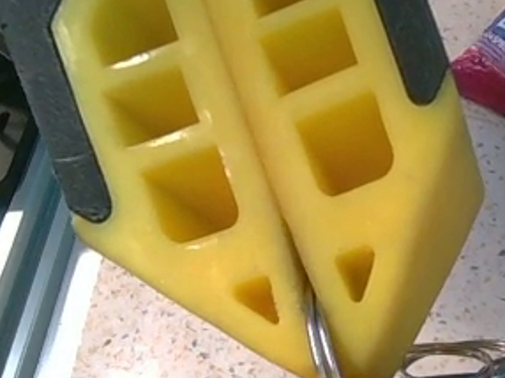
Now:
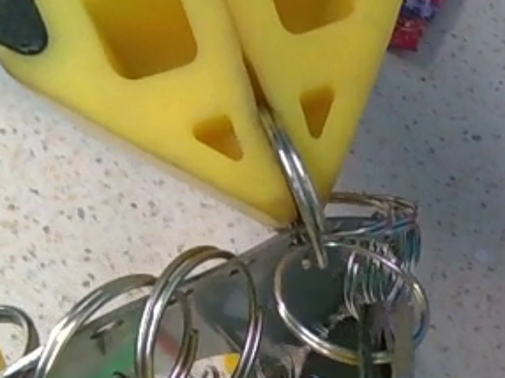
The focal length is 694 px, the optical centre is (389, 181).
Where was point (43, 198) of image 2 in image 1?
hidden
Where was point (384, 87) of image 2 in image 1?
out of view
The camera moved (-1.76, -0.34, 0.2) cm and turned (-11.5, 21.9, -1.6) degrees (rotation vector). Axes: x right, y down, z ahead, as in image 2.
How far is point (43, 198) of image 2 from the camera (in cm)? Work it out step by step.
Match in image 1: hidden, so can't triangulate
Depth ~ 27.0 cm
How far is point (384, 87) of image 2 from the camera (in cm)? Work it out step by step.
Match in image 1: out of view, so can't triangulate
Depth ~ 35.0 cm
